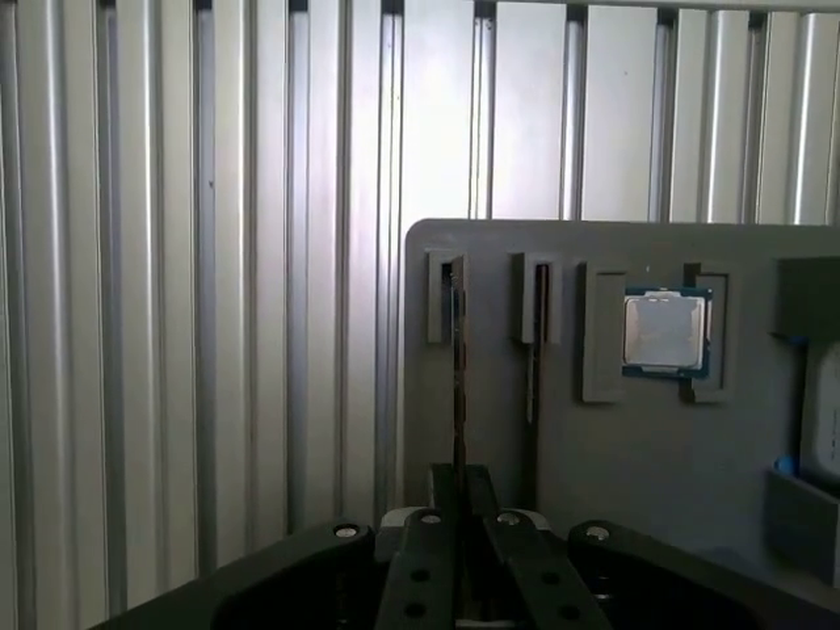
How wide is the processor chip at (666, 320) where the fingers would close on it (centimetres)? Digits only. 3.4
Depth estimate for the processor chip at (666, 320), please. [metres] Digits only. 0.211
